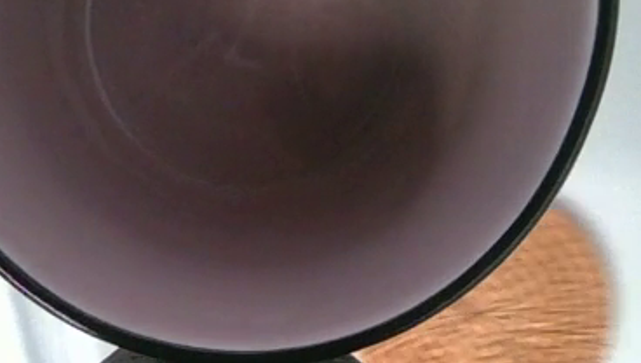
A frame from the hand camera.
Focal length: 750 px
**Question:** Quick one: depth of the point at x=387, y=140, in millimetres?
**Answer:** 132

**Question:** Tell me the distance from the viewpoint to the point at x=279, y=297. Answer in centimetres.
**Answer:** 10.7

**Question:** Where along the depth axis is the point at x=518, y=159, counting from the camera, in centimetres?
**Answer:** 10.1

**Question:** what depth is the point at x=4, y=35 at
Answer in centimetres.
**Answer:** 10.4

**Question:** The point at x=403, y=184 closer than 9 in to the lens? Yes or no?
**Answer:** Yes.

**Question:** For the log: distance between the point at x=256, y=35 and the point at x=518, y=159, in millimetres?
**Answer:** 58

